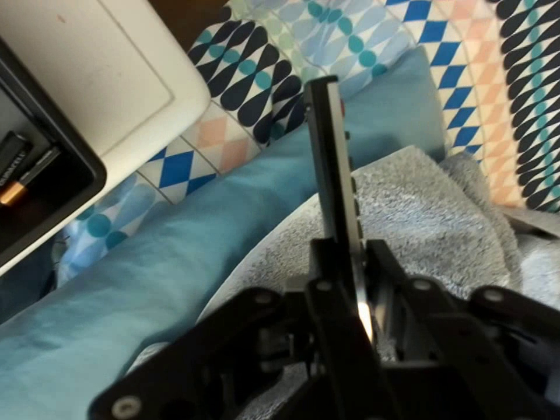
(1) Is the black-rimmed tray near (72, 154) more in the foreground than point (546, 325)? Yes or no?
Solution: No
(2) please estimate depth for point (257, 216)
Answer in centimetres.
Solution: 29.4 cm
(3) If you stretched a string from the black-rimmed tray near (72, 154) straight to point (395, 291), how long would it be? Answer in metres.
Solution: 0.174 m
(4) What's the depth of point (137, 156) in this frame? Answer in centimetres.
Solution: 27.2 cm
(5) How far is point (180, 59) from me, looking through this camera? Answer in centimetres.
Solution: 26.2 cm
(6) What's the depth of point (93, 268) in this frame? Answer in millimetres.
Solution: 267 mm
